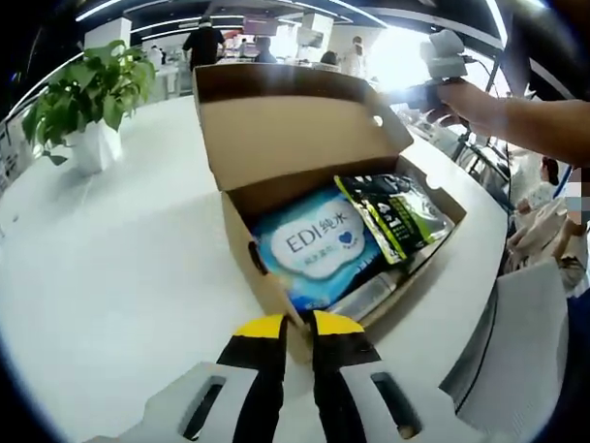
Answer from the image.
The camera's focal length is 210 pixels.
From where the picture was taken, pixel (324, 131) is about 247 millimetres away.
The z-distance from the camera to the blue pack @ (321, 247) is 213 millimetres.
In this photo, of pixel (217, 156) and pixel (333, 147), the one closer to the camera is pixel (217, 156).
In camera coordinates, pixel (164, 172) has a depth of 325 millimetres.
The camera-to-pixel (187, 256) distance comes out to 222 millimetres.
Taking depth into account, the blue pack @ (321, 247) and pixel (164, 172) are 323 millimetres apart.
